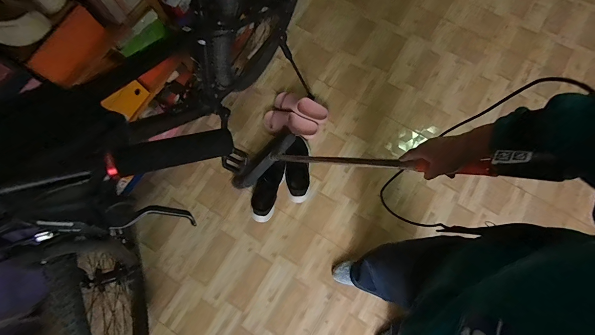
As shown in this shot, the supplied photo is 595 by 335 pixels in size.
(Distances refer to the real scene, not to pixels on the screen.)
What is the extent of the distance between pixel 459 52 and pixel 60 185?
1.544 meters

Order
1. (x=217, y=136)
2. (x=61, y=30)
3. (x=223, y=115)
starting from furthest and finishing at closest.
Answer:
(x=223, y=115) > (x=61, y=30) > (x=217, y=136)

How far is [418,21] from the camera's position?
1.368 metres

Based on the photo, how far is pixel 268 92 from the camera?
133.4cm

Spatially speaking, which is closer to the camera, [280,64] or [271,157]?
[271,157]

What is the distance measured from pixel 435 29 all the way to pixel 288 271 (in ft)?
4.186

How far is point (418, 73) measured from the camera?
1.332 metres

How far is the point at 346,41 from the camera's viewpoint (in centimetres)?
138.1

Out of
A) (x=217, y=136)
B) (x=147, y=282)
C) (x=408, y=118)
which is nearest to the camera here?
(x=217, y=136)

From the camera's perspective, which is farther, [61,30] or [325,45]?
[325,45]

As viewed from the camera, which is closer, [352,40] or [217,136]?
[217,136]

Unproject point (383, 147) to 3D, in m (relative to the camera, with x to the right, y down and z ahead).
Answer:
(0.374, -0.088, 1.267)

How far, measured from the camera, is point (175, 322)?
1.099m

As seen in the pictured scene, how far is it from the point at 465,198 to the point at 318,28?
1004 mm

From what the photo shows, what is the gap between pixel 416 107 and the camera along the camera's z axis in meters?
1.298

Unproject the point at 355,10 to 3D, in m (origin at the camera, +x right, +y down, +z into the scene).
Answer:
(0.275, -0.742, 1.376)

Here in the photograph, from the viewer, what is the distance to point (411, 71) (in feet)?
4.383

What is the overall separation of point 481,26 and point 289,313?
1521 mm

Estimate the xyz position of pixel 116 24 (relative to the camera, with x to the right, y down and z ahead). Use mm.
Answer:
(-484, -381, 780)

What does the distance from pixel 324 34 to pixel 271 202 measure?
2.782 ft

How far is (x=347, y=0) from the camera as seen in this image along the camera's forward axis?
138.4cm

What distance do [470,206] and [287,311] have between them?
839 mm

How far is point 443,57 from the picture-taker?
4.429 feet
